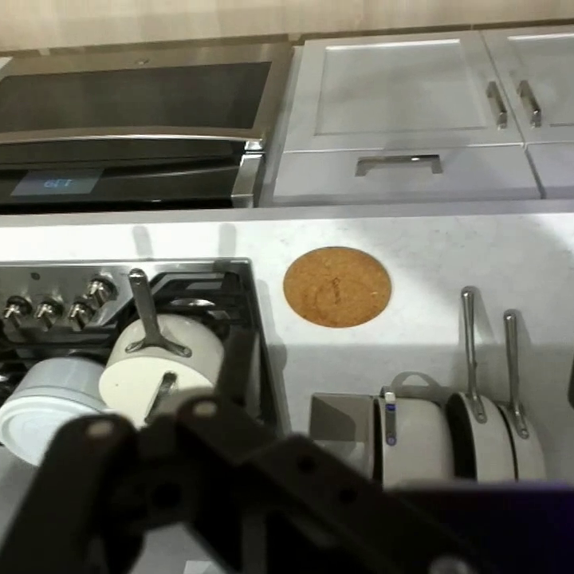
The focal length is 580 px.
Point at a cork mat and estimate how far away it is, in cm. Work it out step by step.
Position in the image: (336, 286)
Edges: (283, 287), (391, 287)
Size in the image = 391 - 283 = 108 px
Actual size ≈ 18.2 cm
Distance = focal length * actual size / size in the image = 580 * 18.2 / 108 = 97.7 cm
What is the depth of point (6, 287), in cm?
103.2
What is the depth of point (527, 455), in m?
1.005
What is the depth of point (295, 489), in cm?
8.6
